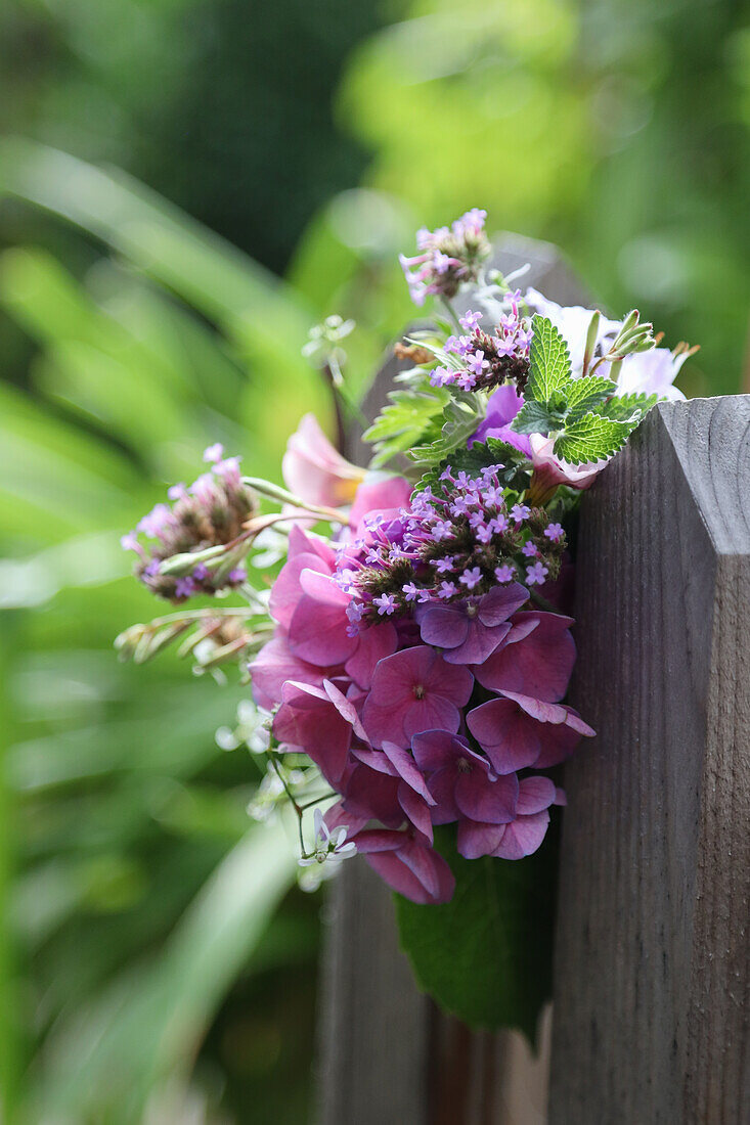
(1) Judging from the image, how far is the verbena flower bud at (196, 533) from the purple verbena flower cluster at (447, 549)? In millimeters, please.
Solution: 92 mm.
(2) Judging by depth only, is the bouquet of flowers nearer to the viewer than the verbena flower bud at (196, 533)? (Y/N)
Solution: Y.
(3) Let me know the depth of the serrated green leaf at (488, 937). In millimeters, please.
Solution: 354 mm.
